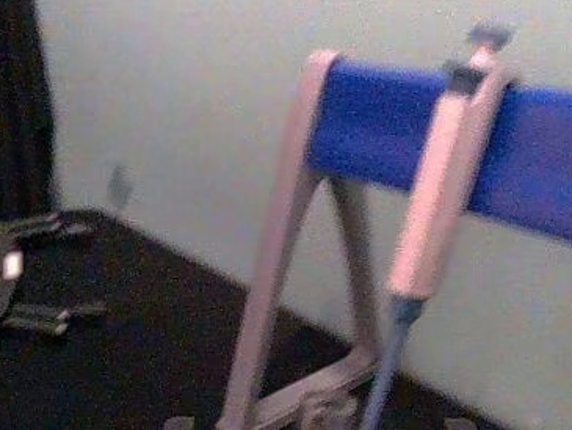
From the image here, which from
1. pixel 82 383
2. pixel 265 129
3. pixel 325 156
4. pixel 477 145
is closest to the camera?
pixel 477 145

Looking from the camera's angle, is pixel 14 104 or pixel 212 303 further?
pixel 14 104

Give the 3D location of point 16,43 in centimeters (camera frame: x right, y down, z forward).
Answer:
(-40.3, -25.6, 93.4)

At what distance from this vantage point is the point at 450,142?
294mm

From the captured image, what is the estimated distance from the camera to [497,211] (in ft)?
1.007

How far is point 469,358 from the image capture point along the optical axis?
1.598 feet

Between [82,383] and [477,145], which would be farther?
[82,383]

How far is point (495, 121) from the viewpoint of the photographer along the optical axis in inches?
12.14

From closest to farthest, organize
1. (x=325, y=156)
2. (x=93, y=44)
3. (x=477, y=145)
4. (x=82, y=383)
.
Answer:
(x=477, y=145) < (x=325, y=156) < (x=82, y=383) < (x=93, y=44)

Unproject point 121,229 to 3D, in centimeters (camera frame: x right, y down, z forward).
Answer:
(-22.6, 2.1, 85.1)

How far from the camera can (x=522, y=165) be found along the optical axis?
11.77 inches

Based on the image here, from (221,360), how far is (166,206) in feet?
0.986

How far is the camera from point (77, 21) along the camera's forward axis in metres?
0.860

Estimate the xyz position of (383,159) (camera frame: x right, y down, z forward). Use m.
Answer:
(0.057, -0.032, 0.362)

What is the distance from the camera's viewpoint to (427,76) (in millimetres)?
349

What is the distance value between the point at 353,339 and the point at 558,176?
0.332 m

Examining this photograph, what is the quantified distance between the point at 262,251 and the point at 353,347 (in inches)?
6.44

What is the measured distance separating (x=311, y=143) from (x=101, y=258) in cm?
44.7

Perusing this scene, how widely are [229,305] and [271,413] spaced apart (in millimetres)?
206

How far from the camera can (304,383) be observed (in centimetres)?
49.4

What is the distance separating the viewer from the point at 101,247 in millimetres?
796

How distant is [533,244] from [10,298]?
35.0 cm
